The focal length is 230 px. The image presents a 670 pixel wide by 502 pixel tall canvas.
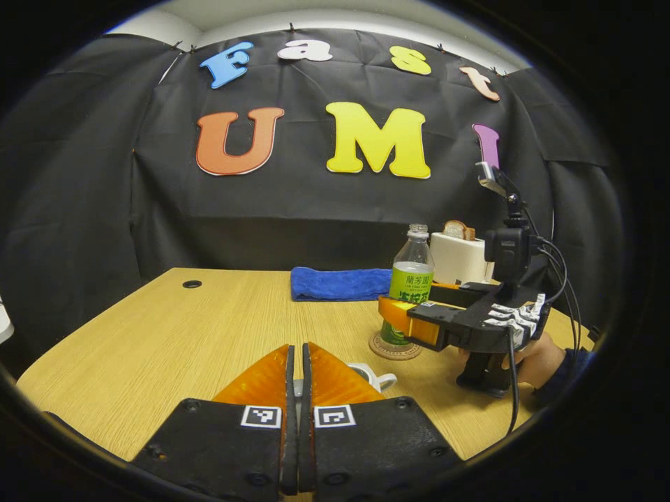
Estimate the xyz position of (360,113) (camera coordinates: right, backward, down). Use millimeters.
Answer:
(107, -588, -505)

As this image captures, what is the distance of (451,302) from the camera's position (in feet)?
0.842

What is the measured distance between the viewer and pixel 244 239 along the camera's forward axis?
628 millimetres

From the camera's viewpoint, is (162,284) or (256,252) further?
(256,252)

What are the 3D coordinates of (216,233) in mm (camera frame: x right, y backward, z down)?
(-363, -613, -62)

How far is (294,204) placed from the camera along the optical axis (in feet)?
2.054

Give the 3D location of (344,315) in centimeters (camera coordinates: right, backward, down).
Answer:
(2.1, -40.7, 13.9)

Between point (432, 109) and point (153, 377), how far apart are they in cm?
105.5

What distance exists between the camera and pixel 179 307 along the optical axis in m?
0.347

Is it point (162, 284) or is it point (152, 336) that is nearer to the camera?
point (152, 336)

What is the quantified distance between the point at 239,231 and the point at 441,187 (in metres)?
0.663

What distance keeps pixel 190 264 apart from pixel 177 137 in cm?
53.0

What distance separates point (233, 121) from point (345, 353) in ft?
2.647

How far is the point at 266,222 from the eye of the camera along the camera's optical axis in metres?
0.624

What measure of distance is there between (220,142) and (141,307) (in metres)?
0.610

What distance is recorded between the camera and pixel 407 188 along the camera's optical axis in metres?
0.641

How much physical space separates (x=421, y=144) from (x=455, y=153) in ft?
0.455

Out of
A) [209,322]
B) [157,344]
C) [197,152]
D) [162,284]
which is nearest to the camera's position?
[157,344]

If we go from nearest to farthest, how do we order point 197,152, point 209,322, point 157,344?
point 157,344, point 209,322, point 197,152

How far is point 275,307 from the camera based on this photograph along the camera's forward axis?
0.421 metres

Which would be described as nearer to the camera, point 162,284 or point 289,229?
point 162,284

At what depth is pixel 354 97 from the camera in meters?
0.578

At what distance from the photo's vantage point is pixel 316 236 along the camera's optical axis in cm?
64.6
